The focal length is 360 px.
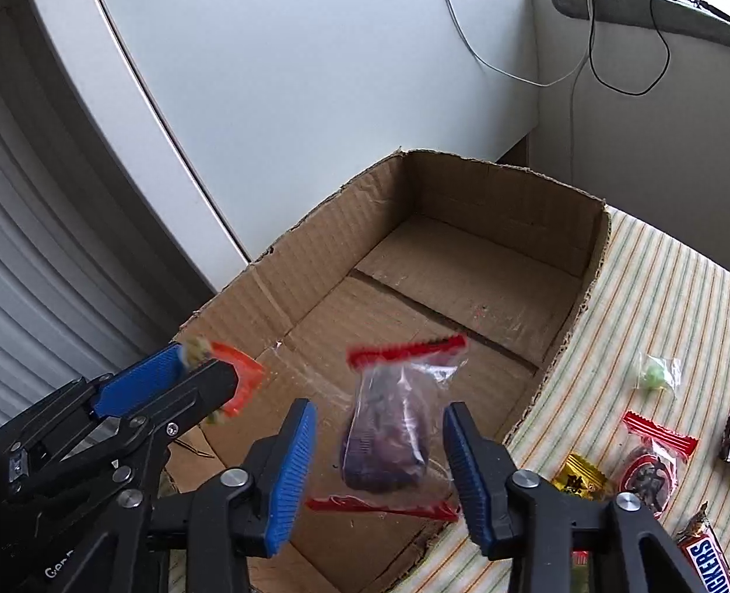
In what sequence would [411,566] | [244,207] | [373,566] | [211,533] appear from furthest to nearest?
[244,207] → [373,566] → [411,566] → [211,533]

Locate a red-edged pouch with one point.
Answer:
[386,435]

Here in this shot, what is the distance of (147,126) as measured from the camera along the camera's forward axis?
7.46 inches

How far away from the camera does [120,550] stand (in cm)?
4.6

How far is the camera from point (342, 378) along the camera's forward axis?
0.21 meters

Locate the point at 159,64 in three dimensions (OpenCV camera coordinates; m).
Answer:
(-0.140, -0.161, 0.176)

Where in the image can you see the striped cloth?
[695,312]

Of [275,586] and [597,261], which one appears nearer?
[275,586]

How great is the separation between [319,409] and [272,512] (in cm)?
13.6

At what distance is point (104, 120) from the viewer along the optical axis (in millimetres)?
163

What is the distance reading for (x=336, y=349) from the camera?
0.754ft

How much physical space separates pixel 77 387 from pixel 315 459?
0.450 feet

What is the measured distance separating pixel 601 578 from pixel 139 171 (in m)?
0.29

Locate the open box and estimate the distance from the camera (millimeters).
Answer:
(491, 231), 252 millimeters

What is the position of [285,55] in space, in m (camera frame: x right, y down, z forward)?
(-0.066, -0.199, 0.241)

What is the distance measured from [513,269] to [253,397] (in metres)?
0.20

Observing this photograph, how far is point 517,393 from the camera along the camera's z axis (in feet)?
0.58

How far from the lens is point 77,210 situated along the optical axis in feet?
0.88

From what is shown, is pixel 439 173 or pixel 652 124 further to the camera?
pixel 652 124

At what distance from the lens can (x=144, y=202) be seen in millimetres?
214
